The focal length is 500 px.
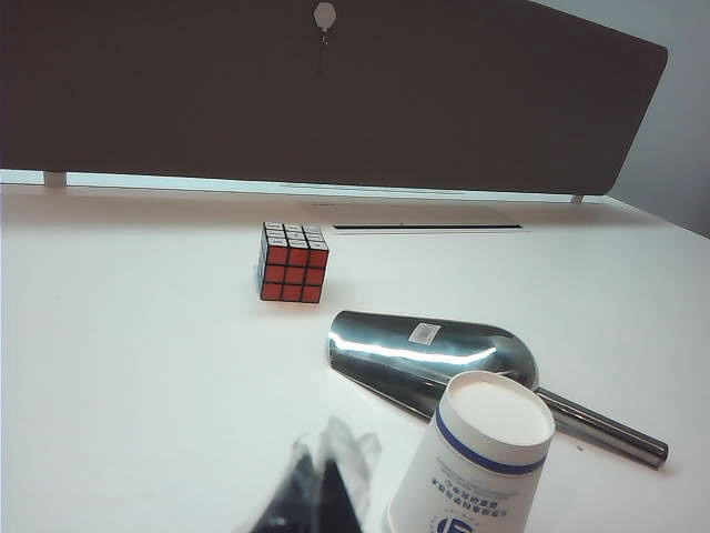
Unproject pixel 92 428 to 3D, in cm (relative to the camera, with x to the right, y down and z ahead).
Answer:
(-16.3, 9.6, 30.4)

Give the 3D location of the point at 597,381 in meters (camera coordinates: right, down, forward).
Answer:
(0.215, 0.105, 0.467)

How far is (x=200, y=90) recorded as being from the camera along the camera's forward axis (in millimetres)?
633

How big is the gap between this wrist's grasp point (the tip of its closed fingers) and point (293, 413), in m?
0.26

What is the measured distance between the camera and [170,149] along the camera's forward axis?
651mm

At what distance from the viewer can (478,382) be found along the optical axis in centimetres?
26.2

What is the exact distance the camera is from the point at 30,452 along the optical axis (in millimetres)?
279

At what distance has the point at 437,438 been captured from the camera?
24.6 centimetres

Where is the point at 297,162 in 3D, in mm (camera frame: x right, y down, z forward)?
(-99, -156, 746)

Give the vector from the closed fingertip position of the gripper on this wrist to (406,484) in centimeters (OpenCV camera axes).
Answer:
(3.1, 7.6, 17.2)

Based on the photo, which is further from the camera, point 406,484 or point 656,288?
point 656,288

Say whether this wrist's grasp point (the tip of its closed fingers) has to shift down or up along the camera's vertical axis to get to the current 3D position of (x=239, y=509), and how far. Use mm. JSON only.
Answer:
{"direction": "down", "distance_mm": 93}

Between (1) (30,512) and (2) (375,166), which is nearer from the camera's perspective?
(1) (30,512)

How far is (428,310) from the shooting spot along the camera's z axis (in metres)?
0.53

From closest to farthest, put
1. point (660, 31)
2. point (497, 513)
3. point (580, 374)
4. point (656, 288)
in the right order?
point (497, 513), point (580, 374), point (656, 288), point (660, 31)

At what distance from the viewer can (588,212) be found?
1068 millimetres

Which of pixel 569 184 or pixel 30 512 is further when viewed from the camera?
pixel 569 184

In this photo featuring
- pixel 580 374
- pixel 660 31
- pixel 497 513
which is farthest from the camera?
pixel 660 31

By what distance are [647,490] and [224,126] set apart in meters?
0.60

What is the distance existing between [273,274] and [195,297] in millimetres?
72

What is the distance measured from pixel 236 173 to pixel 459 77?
38.5 cm

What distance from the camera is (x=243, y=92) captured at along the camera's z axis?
0.66 meters

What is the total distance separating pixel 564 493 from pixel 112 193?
58.7 centimetres

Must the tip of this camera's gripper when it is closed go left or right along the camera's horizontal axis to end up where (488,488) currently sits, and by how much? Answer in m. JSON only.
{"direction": "right", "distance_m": 0.066}

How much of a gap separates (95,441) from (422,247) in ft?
1.57

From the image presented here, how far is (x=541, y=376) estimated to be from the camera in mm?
456

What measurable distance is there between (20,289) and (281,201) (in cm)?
37.9
